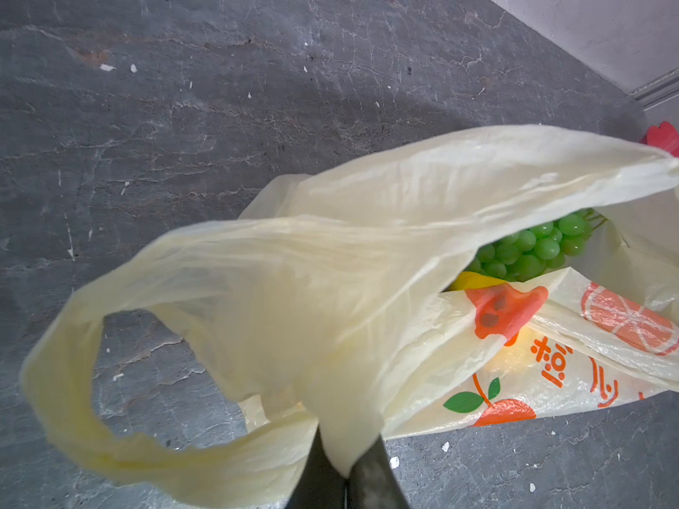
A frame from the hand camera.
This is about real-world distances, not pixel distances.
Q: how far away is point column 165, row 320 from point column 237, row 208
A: Looks like 3.1 inches.
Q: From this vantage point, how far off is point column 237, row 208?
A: I'd estimate 7.9 inches.
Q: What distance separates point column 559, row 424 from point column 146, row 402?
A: Around 14.7 inches, point to point.
